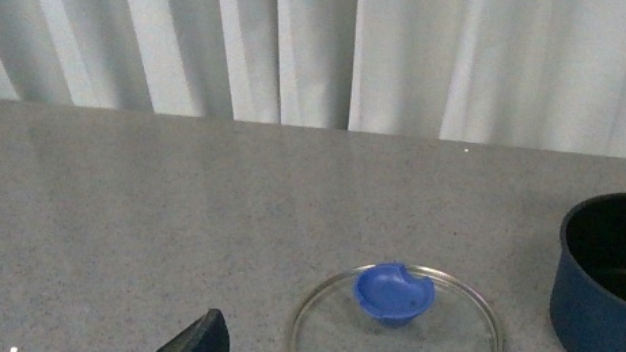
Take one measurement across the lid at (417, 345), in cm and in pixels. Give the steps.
Actual size ≈ 16.6 cm
Edge pixels: (288, 345), (501, 345)
Size in the image = 501 - 288 = 213 px
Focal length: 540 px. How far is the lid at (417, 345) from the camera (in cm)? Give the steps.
Depth = focal length · actual size / size in the image = 540 · 16.6 / 213 = 42.1 cm
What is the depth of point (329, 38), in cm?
70.4
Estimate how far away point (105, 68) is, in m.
0.787
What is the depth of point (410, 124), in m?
0.770
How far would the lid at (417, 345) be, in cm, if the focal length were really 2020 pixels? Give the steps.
Depth = focal length · actual size / size in the image = 2020 · 16.6 / 213 = 157.4 cm
